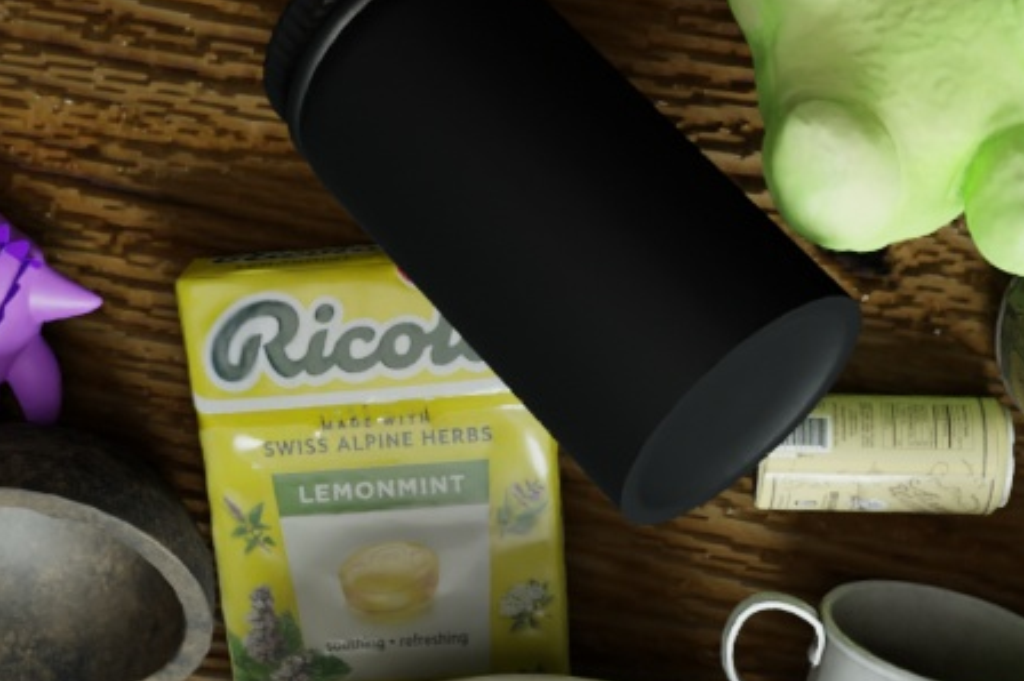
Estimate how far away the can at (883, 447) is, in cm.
68.5
